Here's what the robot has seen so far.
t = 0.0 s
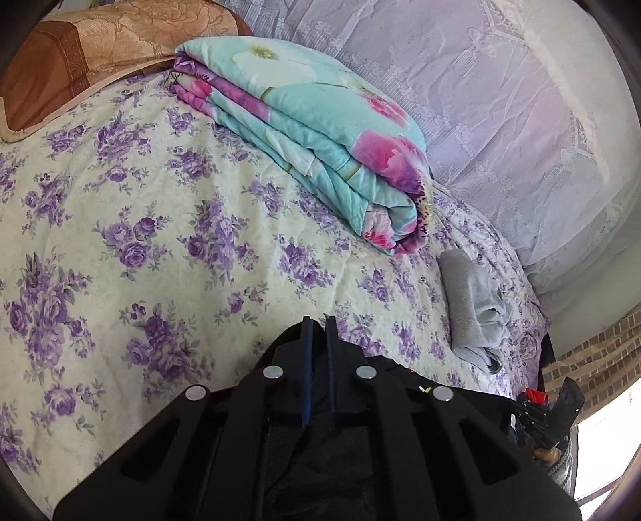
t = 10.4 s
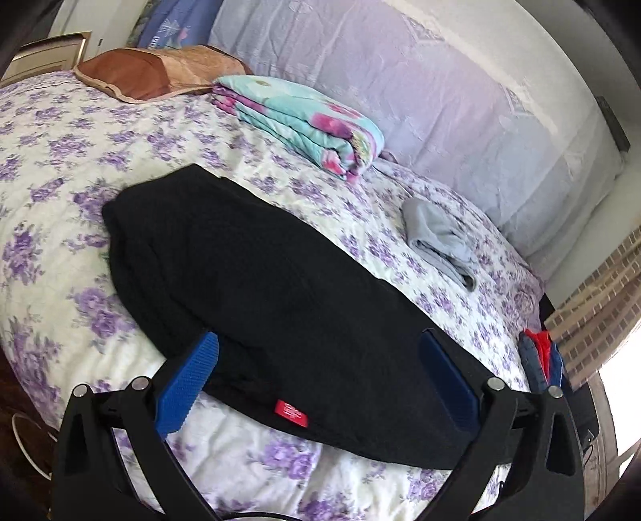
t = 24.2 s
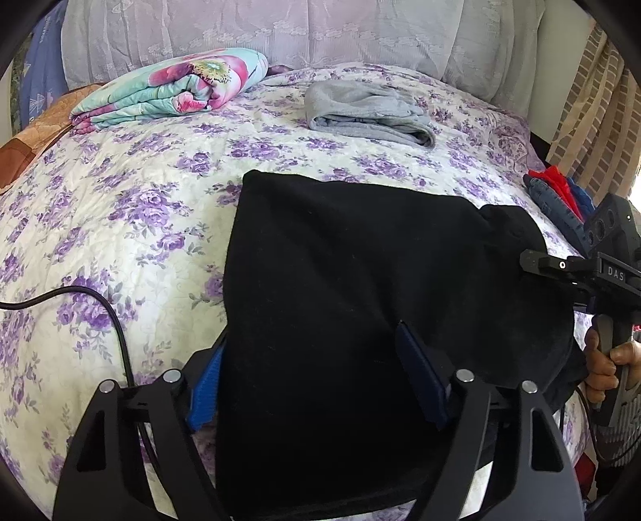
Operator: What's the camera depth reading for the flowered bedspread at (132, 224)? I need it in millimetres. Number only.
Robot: 143
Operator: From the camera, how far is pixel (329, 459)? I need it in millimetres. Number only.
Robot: 77
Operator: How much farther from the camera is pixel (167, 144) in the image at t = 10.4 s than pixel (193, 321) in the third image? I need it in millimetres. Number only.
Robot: 148
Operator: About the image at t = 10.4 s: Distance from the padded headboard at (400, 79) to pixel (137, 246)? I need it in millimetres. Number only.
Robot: 918
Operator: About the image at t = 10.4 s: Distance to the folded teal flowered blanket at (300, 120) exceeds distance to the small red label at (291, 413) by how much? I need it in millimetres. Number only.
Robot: 360
